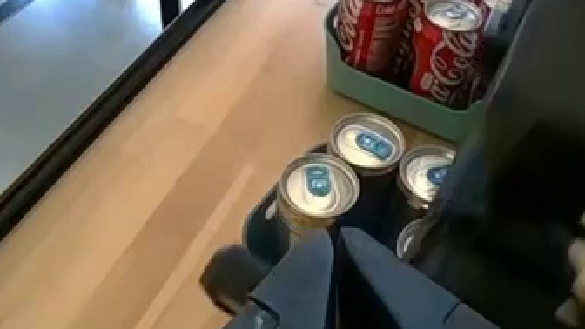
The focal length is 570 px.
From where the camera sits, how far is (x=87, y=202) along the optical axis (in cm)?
51.0

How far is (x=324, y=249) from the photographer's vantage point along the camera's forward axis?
93mm

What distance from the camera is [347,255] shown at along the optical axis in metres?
0.092

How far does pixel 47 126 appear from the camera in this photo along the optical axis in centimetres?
171.3

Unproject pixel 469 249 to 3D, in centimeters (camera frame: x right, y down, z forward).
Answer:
(6.6, 3.2, 21.5)

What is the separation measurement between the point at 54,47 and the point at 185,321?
178.6 centimetres

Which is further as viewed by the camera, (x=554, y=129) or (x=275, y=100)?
(x=275, y=100)

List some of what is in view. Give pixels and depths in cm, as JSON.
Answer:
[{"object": "teal tray", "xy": [403, 103], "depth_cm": 58.8}, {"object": "red soda cans", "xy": [411, 23], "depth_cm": 56.3}]

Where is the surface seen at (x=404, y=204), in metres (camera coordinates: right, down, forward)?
(0.074, 0.027, 0.381)

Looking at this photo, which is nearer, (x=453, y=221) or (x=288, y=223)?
(x=453, y=221)

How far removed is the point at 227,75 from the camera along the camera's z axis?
64.2 centimetres

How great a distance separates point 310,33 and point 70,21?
65.25 inches

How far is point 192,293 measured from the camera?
462 millimetres

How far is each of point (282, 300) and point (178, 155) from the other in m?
0.498

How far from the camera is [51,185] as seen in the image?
1.693ft

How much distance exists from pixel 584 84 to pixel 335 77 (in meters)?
0.462

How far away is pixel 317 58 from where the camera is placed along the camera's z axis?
677mm

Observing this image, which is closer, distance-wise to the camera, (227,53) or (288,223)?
(288,223)
